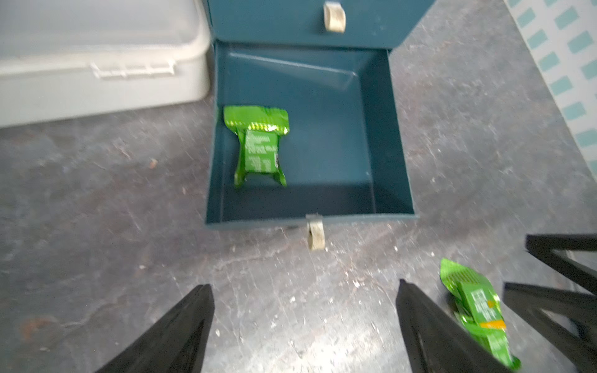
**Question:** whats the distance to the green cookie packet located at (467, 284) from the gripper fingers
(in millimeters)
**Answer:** around 249 millimeters

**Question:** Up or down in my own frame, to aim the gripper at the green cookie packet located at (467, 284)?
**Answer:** down

